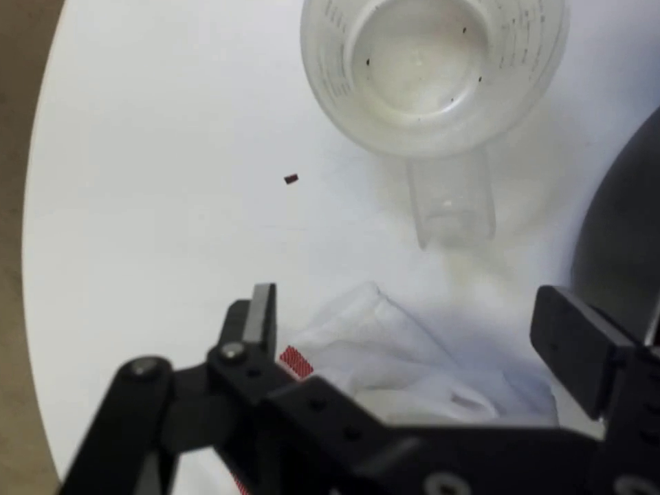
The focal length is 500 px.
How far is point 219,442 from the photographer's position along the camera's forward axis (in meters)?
0.12

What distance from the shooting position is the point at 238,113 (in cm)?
27.1

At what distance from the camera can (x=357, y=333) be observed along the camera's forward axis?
294mm

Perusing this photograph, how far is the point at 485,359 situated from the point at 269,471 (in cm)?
21.3

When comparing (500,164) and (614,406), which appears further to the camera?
(500,164)

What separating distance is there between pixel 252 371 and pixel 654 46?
237 millimetres

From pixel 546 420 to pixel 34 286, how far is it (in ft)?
1.04

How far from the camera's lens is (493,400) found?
25.6 cm

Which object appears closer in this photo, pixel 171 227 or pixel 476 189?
pixel 476 189

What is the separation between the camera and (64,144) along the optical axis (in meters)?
0.29

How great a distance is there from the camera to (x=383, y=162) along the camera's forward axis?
26.6cm

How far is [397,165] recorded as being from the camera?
26.6 centimetres

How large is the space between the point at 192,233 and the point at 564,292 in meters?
0.21

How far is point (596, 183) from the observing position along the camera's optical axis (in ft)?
0.83

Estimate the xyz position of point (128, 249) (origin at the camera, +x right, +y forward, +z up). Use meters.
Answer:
(-0.124, 0.305, -0.001)

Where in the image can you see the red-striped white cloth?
(401, 364)

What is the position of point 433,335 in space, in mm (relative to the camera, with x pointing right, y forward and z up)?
(58, 288, -50)

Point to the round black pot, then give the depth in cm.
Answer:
[625,205], 18.6 cm

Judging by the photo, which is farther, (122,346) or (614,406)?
(122,346)
